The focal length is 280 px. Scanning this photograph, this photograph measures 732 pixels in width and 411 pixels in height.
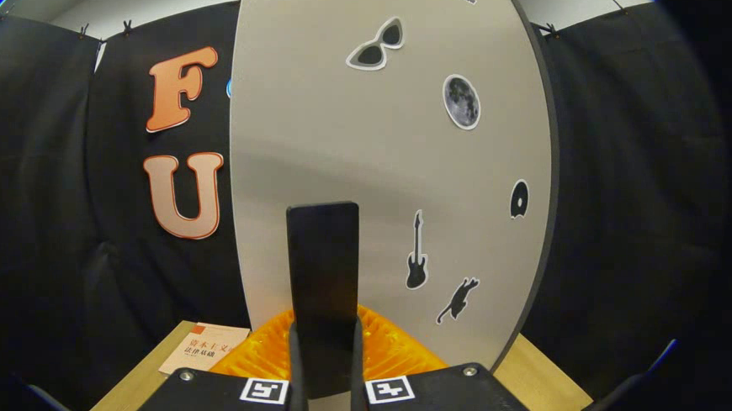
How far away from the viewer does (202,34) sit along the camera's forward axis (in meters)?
0.62

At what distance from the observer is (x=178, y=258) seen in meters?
0.73

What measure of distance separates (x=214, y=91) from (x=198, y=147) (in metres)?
0.20

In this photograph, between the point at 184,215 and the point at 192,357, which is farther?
the point at 184,215

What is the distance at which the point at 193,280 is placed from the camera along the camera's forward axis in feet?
2.44

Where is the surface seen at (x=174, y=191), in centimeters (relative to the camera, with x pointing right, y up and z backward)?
(-57.3, 4.4, -68.8)

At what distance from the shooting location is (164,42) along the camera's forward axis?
1.997 ft

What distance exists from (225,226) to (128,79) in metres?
0.75

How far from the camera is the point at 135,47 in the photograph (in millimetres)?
591

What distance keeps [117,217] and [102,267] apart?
0.23 metres

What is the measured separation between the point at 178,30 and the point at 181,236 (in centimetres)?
84.7

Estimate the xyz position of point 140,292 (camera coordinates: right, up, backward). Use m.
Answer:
(-0.792, -0.382, -0.703)

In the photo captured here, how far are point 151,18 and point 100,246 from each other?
42.00 inches

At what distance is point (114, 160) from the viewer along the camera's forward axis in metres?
0.64

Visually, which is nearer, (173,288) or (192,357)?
(192,357)

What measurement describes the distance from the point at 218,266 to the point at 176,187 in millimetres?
310

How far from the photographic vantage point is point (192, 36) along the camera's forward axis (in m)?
0.62

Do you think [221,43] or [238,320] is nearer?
[221,43]

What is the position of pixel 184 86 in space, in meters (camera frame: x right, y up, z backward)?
(-0.548, 0.423, -0.641)

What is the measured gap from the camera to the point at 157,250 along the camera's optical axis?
713 mm

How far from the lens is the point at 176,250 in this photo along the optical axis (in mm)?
722
